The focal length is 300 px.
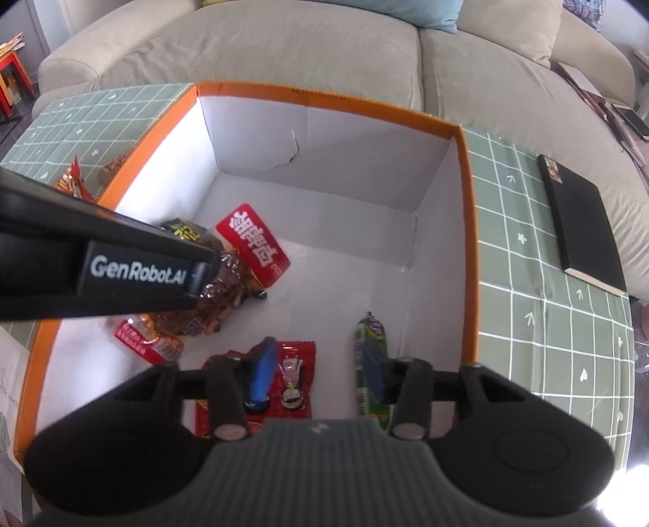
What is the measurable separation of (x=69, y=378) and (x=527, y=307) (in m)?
0.387

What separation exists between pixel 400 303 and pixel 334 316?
57 mm

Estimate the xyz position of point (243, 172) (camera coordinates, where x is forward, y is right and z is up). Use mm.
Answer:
(290, -79, 103)

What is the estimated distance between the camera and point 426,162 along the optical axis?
0.228 metres

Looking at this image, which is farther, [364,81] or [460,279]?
[364,81]

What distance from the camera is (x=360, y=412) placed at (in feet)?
0.672

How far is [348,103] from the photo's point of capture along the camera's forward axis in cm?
19.8

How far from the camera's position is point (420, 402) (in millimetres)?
68

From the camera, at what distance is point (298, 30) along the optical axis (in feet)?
1.572

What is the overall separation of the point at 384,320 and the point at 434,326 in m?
0.068

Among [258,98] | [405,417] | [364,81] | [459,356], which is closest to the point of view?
[405,417]

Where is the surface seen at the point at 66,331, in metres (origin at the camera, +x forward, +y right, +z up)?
(0.127, -0.148, -0.033)

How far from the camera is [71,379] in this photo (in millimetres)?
132

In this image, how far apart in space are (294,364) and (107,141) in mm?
409

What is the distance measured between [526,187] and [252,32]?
0.587 m

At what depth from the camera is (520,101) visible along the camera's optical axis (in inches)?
17.02

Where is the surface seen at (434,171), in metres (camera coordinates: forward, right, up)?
(0.233, 0.095, 0.086)

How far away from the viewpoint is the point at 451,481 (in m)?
0.041

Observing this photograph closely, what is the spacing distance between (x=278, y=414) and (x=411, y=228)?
203mm

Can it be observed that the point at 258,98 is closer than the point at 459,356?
No

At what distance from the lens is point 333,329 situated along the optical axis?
0.236 m

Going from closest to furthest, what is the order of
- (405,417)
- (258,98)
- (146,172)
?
(405,417)
(146,172)
(258,98)

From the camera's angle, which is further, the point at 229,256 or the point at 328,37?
the point at 328,37
